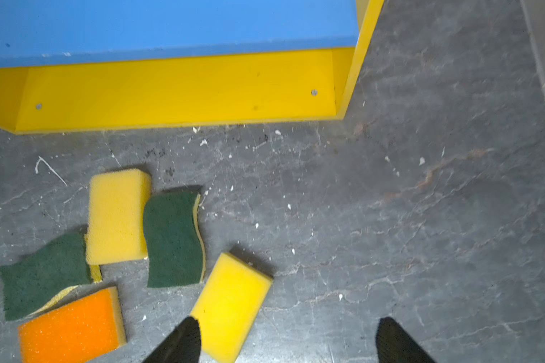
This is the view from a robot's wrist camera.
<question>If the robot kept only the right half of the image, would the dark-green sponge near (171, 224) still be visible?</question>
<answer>No.</answer>
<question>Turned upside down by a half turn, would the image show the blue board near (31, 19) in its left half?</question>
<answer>No.</answer>
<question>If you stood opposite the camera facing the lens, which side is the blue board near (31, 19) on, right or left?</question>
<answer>Right.</answer>
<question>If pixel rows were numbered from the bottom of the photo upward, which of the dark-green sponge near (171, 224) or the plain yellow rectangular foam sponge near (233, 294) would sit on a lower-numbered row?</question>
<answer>The plain yellow rectangular foam sponge.</answer>
